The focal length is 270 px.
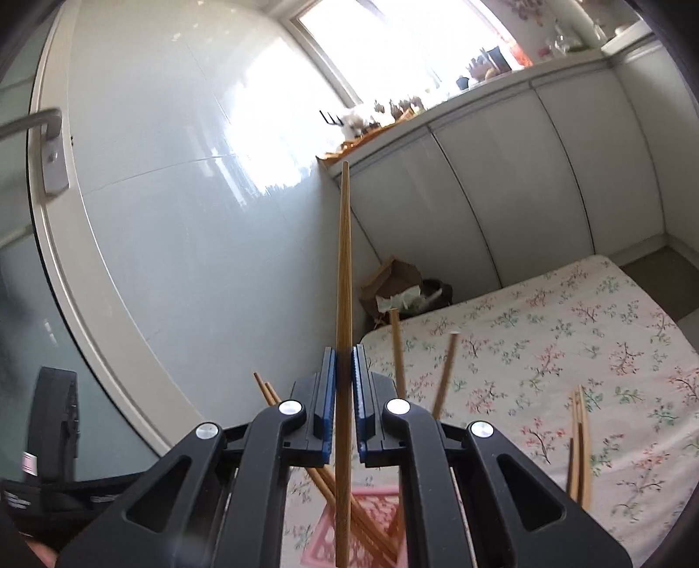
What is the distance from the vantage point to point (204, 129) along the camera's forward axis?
1.765 feet

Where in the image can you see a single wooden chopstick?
(344,271)

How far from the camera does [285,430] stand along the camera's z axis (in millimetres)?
71

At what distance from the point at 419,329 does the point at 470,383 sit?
0.21m

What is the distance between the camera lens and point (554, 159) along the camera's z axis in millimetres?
584

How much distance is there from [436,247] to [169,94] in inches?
38.73

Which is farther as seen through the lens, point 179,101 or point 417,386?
point 179,101

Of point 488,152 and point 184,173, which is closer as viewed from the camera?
point 184,173

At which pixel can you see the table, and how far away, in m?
(568, 350), 0.261 m

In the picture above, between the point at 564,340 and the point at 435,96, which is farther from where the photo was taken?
the point at 435,96

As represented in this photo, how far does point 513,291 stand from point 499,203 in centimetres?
44.2

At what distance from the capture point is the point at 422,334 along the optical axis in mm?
520

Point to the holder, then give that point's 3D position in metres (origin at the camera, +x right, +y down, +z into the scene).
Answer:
(375, 506), at (0.023, 0.162, 0.151)

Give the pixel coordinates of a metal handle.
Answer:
(48, 144)

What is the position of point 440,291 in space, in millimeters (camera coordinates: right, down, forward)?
(253, 6, 687)

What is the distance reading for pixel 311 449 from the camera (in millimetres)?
66

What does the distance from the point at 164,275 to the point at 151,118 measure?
40.2 cm

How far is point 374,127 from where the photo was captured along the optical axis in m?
1.31

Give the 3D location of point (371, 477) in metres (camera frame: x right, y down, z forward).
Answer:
(0.033, 0.234, 0.274)

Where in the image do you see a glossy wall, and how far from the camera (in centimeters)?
(197, 219), 48.1 centimeters

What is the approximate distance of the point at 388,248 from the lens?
1.00 m

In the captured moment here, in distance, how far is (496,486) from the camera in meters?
0.04
